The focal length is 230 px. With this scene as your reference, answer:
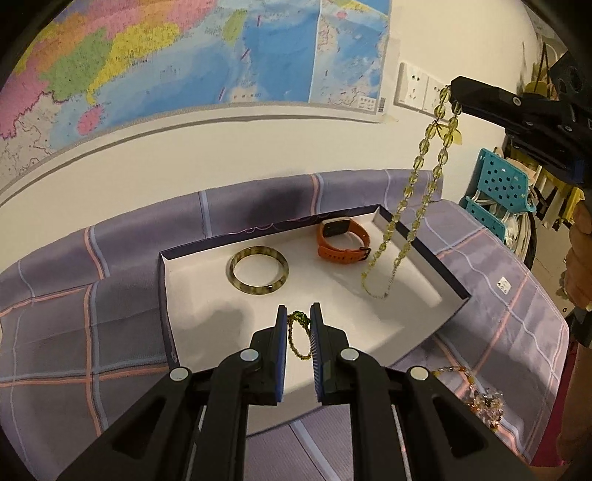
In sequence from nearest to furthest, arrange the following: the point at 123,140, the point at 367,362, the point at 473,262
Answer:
the point at 367,362 → the point at 123,140 → the point at 473,262

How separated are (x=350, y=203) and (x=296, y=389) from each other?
0.31 m

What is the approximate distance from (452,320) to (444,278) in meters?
0.05

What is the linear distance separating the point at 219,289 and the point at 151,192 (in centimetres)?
15.9

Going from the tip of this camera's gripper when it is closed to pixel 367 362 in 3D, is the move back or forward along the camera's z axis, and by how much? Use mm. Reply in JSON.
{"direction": "back", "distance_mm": 58}

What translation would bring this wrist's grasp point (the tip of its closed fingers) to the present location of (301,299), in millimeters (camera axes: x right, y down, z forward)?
(5, 8, 90)

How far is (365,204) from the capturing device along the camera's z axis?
39.8cm

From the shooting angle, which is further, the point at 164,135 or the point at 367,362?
the point at 164,135

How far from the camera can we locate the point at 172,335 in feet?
0.57

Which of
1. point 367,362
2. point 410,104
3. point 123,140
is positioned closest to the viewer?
point 367,362

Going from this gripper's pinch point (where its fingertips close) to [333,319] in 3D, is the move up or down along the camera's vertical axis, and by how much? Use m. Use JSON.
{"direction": "down", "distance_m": 0.026}

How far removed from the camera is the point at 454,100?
0.08 m

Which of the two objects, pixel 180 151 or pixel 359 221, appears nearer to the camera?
pixel 180 151

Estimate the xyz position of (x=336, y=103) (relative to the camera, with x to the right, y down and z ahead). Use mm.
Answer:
(59, -223, 274)

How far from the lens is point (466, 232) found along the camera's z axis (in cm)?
35.5

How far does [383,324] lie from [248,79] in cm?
31.0

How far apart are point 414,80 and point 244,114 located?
1.069 ft

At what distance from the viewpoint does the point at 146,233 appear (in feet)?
0.79

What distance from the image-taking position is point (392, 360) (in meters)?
0.18

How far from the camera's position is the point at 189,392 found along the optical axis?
0.197 feet

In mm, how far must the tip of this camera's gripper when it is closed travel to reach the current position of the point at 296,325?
75

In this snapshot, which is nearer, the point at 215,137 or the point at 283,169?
the point at 215,137

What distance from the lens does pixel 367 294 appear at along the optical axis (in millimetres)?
232

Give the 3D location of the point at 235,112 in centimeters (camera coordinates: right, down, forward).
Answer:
(-7.3, -17.2, 22.7)

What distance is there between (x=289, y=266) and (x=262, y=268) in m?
0.03

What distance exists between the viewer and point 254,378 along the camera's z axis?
0.235ft

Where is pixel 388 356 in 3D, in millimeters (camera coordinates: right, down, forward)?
(84, 93, 182)
